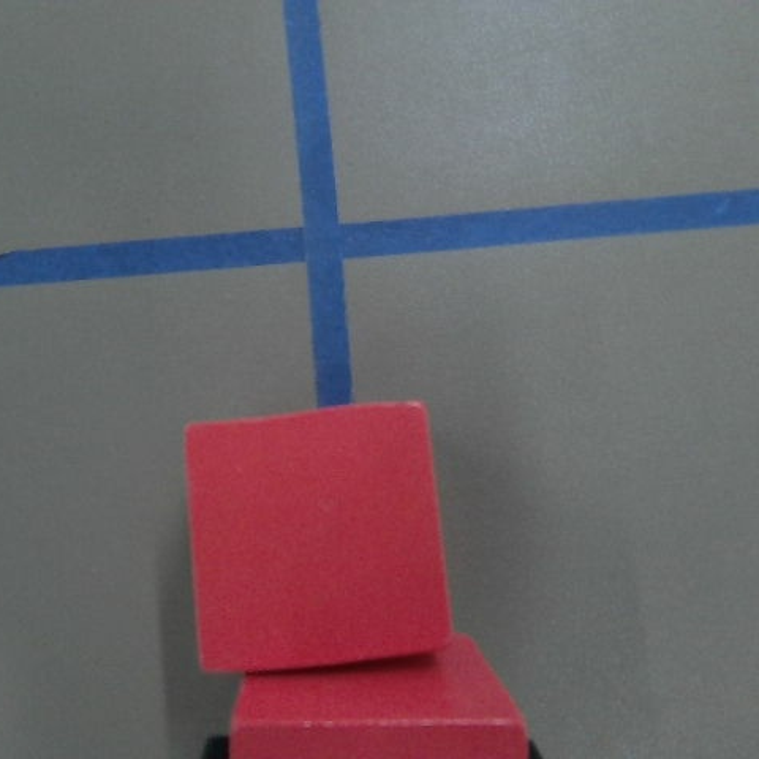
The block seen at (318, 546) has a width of 5.0 centimetres.
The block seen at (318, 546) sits 14.7 centimetres from the camera.
